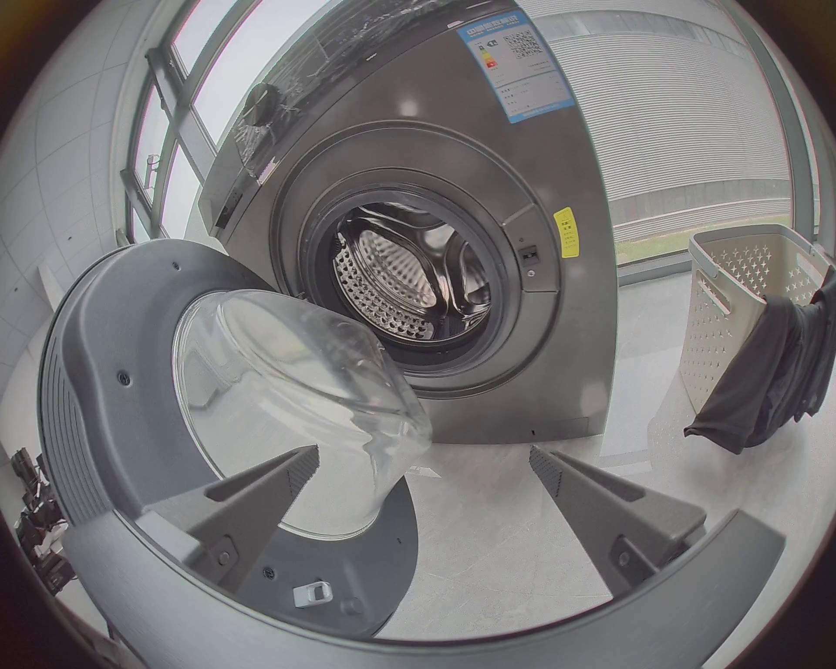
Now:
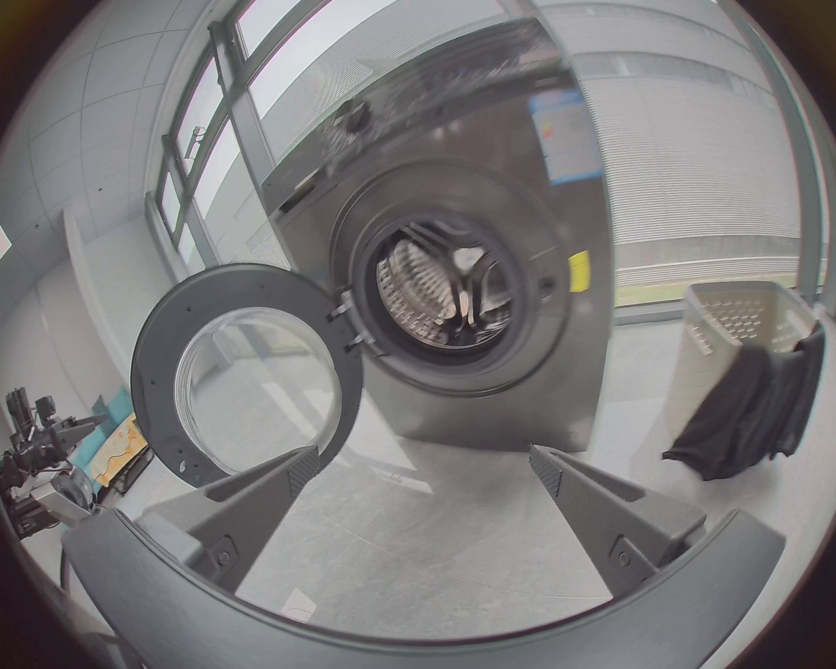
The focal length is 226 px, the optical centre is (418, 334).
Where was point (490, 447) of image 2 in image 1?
[495, 440]
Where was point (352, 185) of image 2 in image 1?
[281, 181]
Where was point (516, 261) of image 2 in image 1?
[486, 230]
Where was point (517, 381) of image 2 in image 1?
[512, 371]
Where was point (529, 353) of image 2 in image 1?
[521, 339]
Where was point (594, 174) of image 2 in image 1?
[560, 105]
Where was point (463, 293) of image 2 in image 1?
[440, 277]
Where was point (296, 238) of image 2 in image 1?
[243, 253]
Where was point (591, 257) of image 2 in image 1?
[574, 215]
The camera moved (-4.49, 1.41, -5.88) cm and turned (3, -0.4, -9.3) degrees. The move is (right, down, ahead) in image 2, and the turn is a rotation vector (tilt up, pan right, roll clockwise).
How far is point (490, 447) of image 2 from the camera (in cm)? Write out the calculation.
Same point in image 1: (495, 440)
Lens distortion: too large to triangulate
Depth ≈ 56.0 cm
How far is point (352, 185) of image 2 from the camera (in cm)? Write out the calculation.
Same point in image 1: (281, 181)
Lens distortion: too large to triangulate
Depth ≈ 31.3 cm
